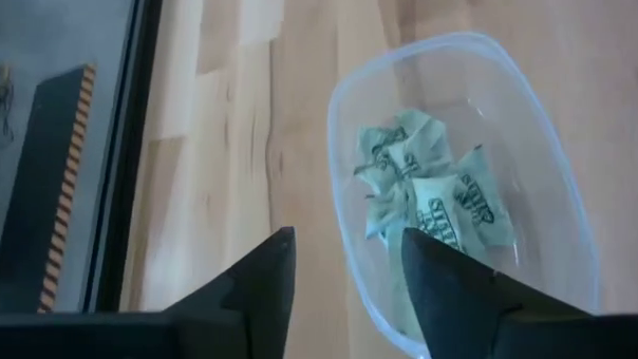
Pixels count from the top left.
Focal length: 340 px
Checking the spot at pixel (487, 193) against the spot at pixel (313, 182), the one with less depth is the spot at pixel (487, 193).
Checking the spot at pixel (145, 29) against the spot at pixel (532, 109), the one with less depth is the spot at pixel (532, 109).
Checking the spot at pixel (6, 172) against the spot at pixel (292, 325), the one with less depth is the spot at pixel (292, 325).
Measured in 3D, the distance from the spot at pixel (487, 193) to the spot at pixel (6, 172) is 249.2 cm.
The depth of the spot at pixel (362, 234) is 19.9 cm.
The estimated distance from the spot at pixel (532, 109) to the spot at pixel (145, 29) is 33.1 cm.
